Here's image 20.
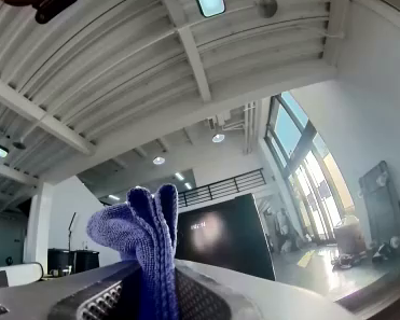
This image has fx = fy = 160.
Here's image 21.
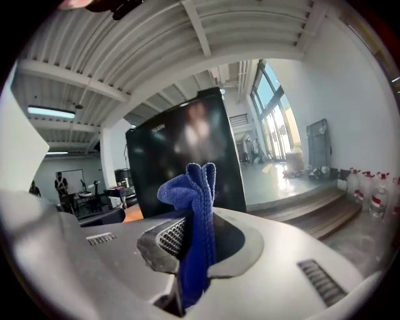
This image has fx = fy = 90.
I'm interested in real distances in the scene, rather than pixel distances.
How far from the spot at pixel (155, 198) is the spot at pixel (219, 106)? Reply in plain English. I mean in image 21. It's about 0.36 meters.
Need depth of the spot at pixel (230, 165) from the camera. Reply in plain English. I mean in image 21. The spot at pixel (230, 165) sits about 0.23 meters away.
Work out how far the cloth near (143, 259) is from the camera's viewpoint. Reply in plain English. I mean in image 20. Roughly 0.08 meters.
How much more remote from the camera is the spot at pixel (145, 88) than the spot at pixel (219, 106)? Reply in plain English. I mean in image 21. By about 1.28 meters.
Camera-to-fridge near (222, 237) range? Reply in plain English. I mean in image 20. It's about 0.51 meters away.
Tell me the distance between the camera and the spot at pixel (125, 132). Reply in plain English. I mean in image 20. About 2.25 meters.
